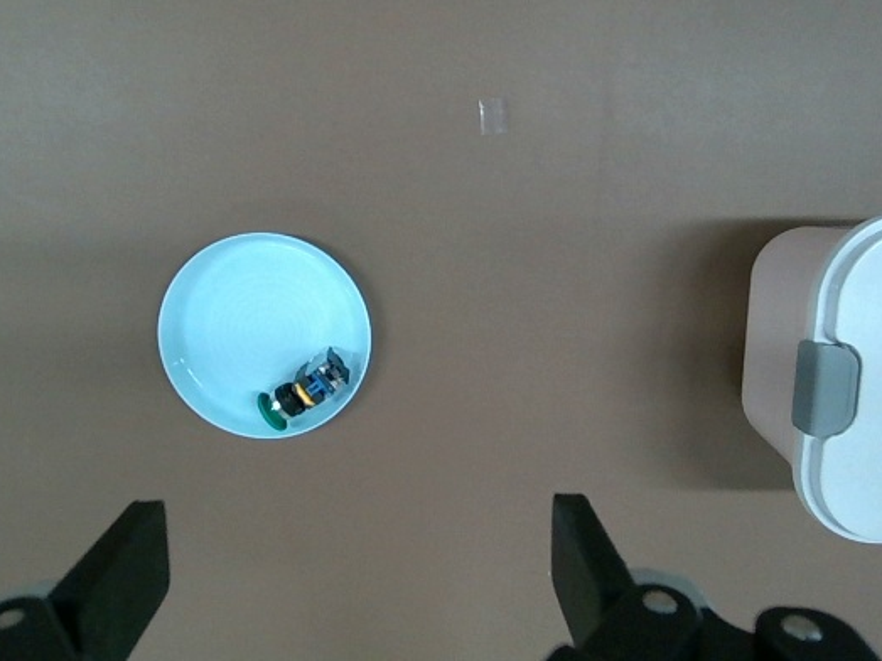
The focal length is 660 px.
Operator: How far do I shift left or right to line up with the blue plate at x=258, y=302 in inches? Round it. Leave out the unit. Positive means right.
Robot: -5
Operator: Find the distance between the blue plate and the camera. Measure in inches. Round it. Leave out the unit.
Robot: 23
